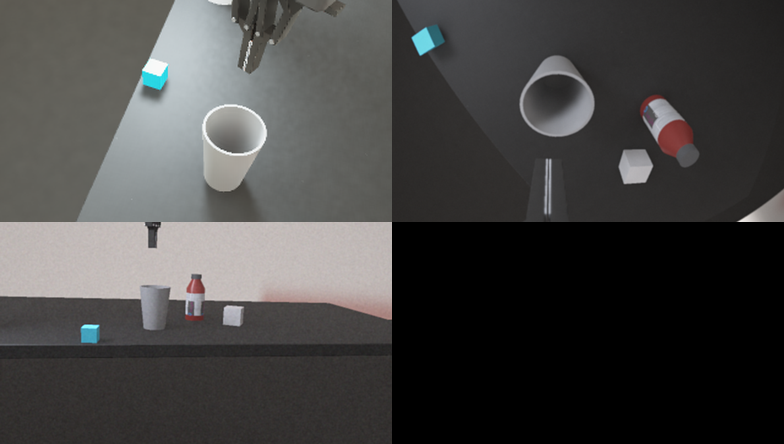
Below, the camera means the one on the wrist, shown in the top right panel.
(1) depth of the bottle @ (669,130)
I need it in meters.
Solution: 0.262 m.
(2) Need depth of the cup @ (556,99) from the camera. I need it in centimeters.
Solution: 28.0 cm.
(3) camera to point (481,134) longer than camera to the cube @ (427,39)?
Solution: Yes.
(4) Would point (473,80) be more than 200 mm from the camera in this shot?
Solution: Yes.
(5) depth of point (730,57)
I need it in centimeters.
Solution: 31.9 cm.
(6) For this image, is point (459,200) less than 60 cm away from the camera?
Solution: No.
